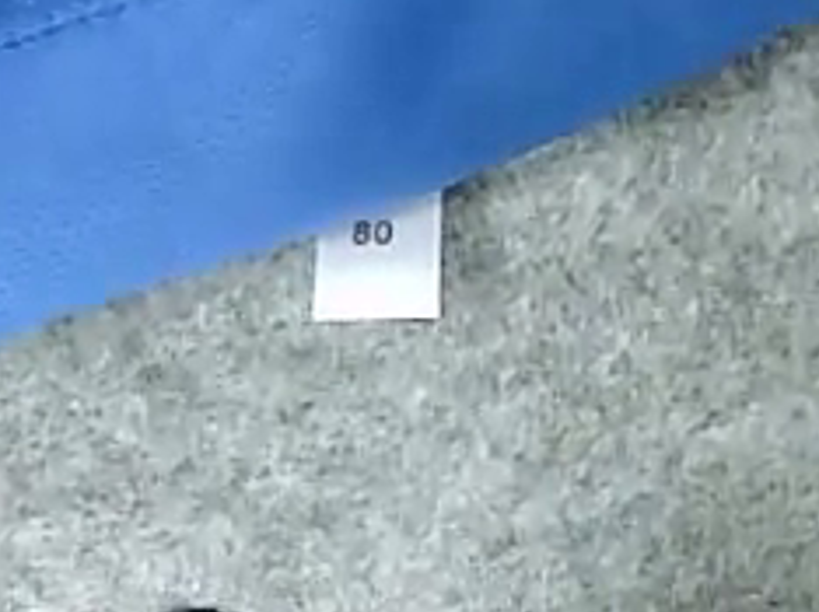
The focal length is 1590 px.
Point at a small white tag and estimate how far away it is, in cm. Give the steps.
Position in the image: (379, 260)
Endpoints: (316, 258), (442, 258)
Size in pixels = 442 - 316 = 126 px
Physical size ≈ 1.4 cm
Distance from the camera = focal length * physical size / size in pixels = 1590 * 1.4 / 126 = 17.7 cm
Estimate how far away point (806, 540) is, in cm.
19.3
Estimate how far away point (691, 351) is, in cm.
18.4
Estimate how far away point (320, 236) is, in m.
0.18
